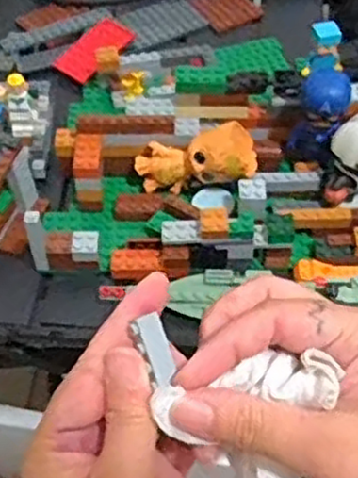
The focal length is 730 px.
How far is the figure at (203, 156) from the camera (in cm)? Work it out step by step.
Edges: (136, 175), (255, 144)
Real span ~ 8.0 cm
Apparent span = sqrt((255 - 136)**2 + (175 - 144)**2) = 123 px
Depth = focal length * real span / apparent span = 730 * 8.0 / 123 = 47.5 cm
